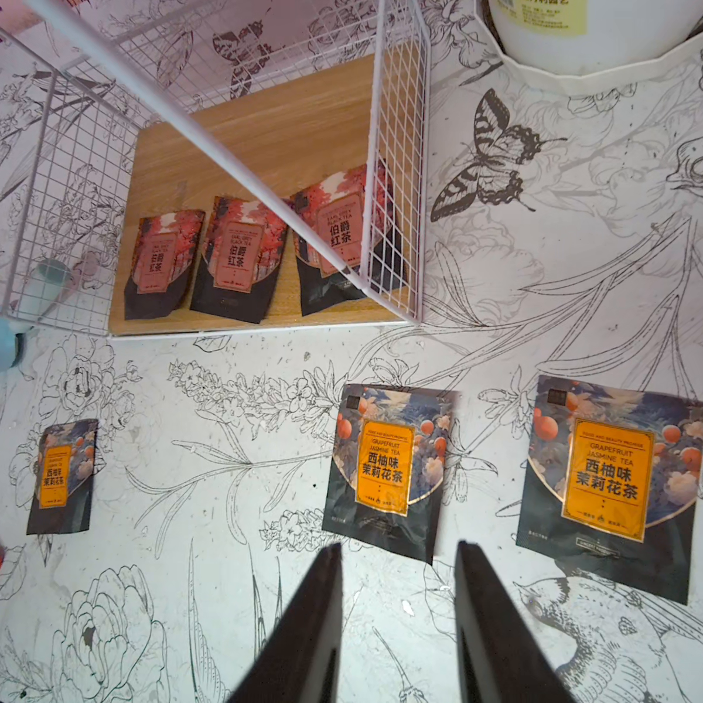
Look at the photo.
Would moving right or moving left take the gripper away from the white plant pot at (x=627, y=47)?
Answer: left
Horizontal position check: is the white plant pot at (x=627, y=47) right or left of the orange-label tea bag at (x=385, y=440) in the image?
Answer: right
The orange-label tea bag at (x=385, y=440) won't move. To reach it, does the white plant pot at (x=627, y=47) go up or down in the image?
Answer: down
